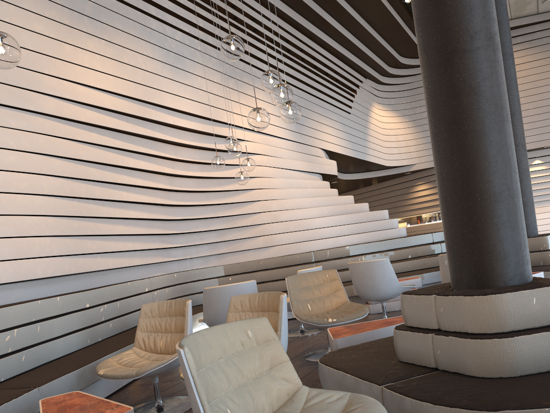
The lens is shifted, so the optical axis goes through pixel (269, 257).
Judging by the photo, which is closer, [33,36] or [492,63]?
[492,63]

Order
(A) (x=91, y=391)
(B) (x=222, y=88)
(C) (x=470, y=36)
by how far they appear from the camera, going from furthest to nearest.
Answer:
(B) (x=222, y=88), (A) (x=91, y=391), (C) (x=470, y=36)

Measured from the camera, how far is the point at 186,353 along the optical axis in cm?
163

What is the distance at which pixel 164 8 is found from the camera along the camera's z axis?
5808mm

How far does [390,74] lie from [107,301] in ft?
37.1

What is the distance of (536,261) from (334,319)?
10.7ft

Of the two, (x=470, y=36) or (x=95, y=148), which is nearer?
(x=470, y=36)

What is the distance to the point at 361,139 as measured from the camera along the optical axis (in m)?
11.8

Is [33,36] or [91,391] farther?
[33,36]

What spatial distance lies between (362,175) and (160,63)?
9392mm

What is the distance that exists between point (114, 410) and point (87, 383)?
144 cm

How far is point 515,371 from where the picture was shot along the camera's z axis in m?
2.00

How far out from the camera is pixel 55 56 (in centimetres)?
434

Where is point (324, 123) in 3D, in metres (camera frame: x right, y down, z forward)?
(1.12, -2.76, 9.75)

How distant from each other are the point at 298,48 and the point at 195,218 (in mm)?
4699

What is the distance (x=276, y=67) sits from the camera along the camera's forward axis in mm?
8243

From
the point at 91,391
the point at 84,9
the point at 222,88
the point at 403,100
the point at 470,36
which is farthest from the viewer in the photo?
the point at 403,100

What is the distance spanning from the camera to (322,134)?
9.61 meters

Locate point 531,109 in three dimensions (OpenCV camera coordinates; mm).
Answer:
(7162, -4037, 12946)

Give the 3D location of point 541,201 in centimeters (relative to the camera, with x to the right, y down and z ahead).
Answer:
(825, -169, 1435)

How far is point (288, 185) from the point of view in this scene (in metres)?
7.89

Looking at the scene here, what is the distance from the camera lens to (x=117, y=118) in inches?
197

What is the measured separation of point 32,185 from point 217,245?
11.0 ft
